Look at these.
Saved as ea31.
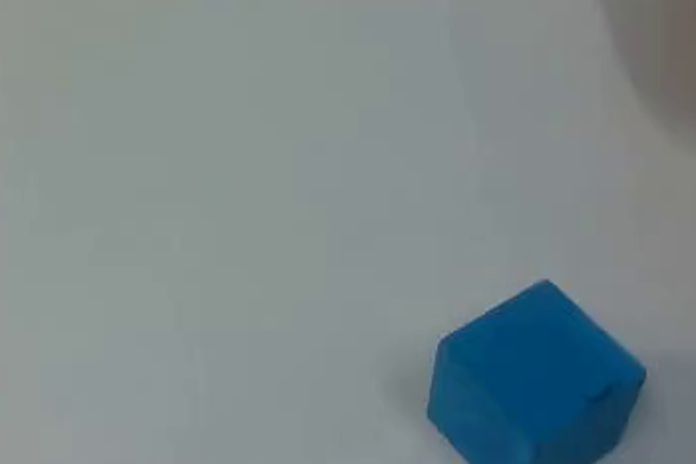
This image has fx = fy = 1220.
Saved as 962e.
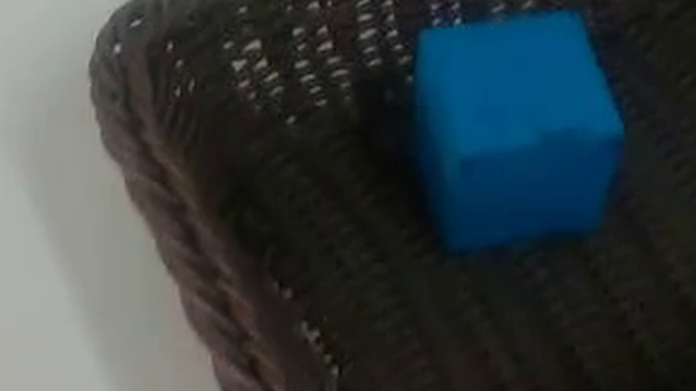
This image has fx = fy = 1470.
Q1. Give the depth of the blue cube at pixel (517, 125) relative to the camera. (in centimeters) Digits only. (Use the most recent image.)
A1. 41.9

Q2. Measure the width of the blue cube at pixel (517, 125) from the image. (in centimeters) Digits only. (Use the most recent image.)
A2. 6.0

